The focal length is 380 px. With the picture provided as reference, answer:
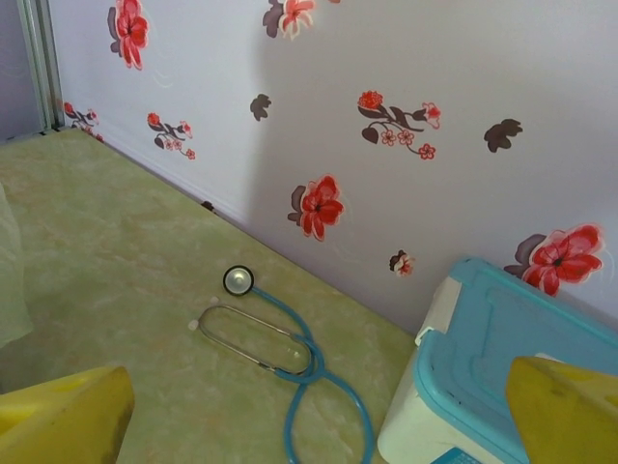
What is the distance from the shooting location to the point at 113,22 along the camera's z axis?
24.30 inches

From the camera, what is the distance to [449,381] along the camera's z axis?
329mm

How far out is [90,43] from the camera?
2.172 feet

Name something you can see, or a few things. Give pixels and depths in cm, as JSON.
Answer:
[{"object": "blue stethoscope", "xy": [320, 373], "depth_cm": 49.1}, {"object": "light-blue lid", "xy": [473, 362], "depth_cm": 35.4}]

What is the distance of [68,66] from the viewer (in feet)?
2.34

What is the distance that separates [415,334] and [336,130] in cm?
35.6

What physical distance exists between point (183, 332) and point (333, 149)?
0.32 meters

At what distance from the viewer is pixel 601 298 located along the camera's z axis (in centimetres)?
46.6

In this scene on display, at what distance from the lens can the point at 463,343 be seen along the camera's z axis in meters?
0.37

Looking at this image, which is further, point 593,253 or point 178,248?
point 178,248

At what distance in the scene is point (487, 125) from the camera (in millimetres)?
438

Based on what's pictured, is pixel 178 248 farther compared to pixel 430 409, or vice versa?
pixel 178 248

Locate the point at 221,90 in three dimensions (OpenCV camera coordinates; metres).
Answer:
(-0.140, -0.221, 0.583)

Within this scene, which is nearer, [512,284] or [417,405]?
[417,405]

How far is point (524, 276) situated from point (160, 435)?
1.584ft

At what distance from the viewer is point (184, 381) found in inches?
17.58

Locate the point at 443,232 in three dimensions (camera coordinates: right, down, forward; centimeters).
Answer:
(18.4, 0.0, 52.2)

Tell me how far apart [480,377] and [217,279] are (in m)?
0.38
